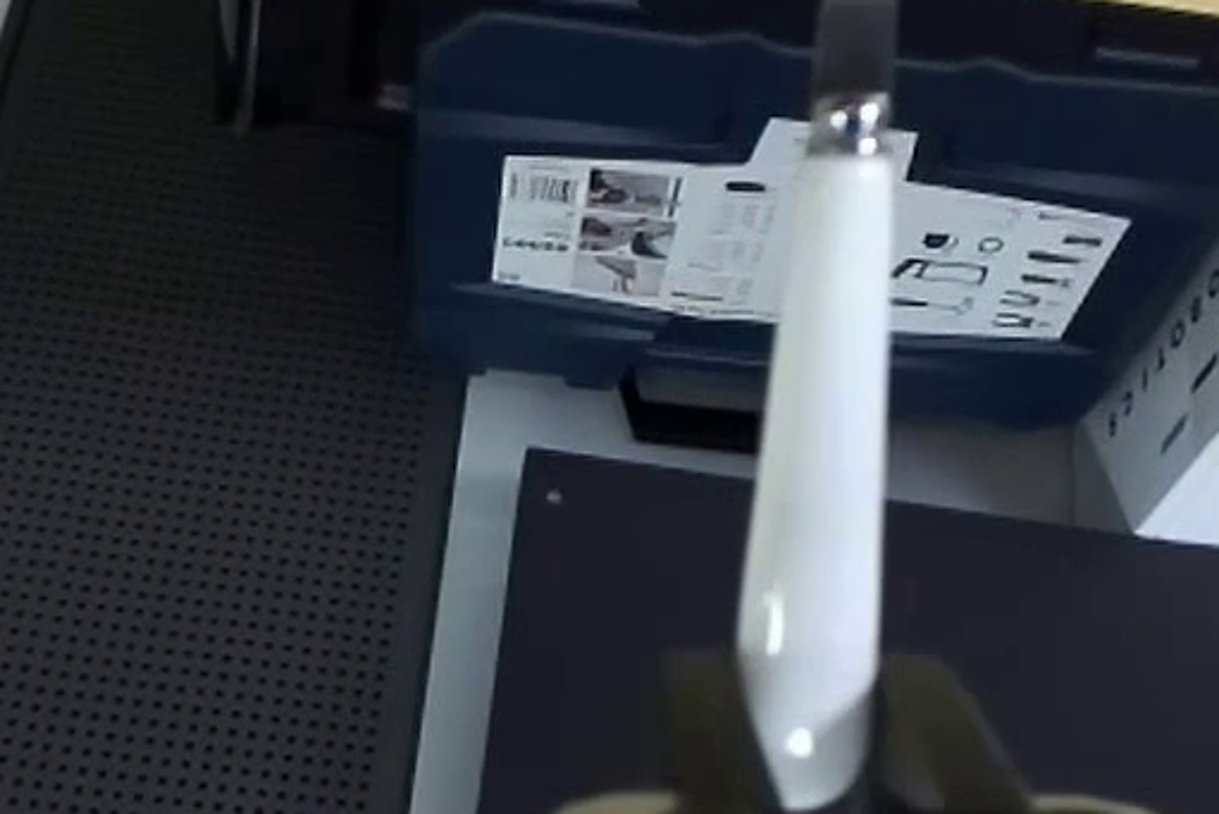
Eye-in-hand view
Which side, right or left, should the arm veer to deliberately nudge the white handle? Answer in JSON.
Answer:
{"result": "right"}
To lose sight of the white handle as quickly as possible by panning, which way should the camera go, left or right? Answer in JSON.
Answer:
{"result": "left"}
